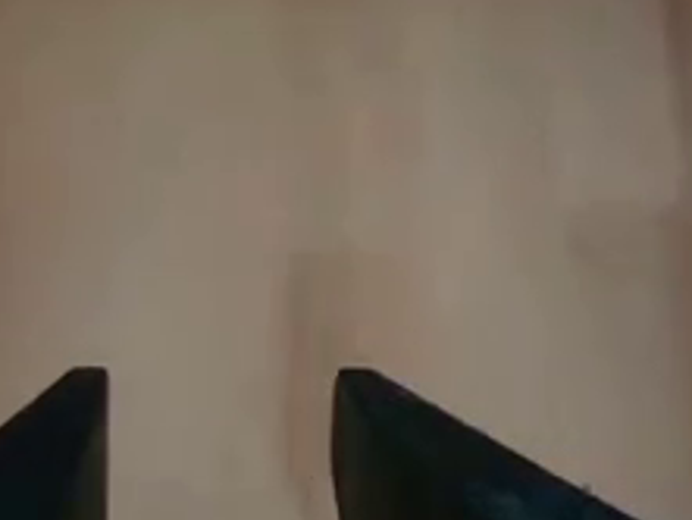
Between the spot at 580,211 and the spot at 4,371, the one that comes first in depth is the spot at 4,371.
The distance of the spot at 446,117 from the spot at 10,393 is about 17 cm.
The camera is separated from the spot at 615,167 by 36 cm.
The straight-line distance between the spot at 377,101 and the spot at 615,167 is 8 cm.
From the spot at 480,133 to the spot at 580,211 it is 4 cm.
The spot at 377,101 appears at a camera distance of 35 cm.
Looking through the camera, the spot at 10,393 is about 30 cm away.
